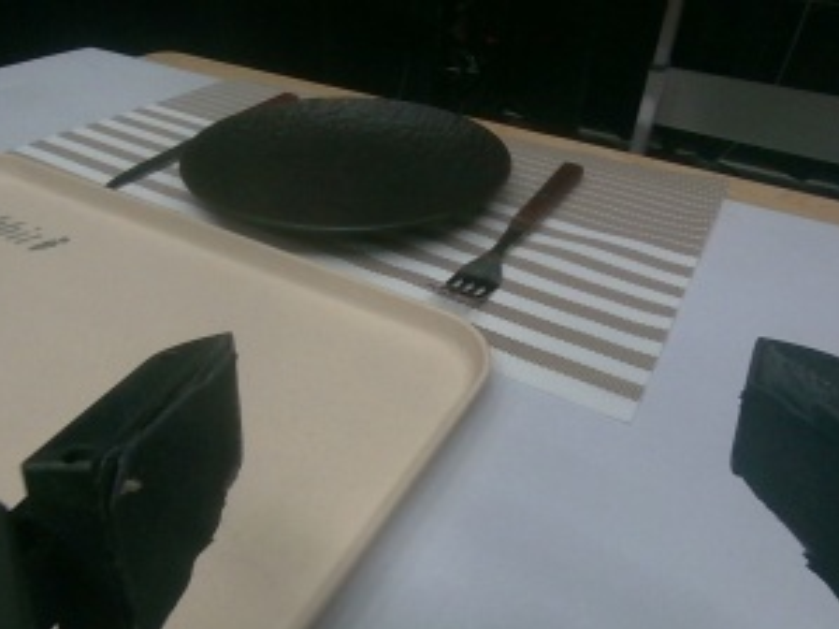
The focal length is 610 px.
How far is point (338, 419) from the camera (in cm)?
23.8
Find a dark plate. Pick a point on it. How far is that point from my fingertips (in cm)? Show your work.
Where the fingertips would meet: pixel (473, 372), depth ~ 11.2 cm
Dark plate: pixel (315, 164), depth ~ 41.0 cm
Forward = object depth - fingertip depth = 41.0 - 11.2 = 29.8 cm
Right of the fingertips ~ -8.3 cm
Down from the fingertips ~ -12.2 cm
Distance = sqrt(forward**2 + right**2 + down**2) = sqrt(29.8**2 + (-8.3)**2 + (-12.2)**2) = 33.3 cm
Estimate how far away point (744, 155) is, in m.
1.943
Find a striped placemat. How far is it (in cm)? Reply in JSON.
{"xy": [573, 321], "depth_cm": 29.8}
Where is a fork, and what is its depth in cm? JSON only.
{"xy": [472, 282], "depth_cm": 32.0}
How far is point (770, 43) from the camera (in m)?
1.636
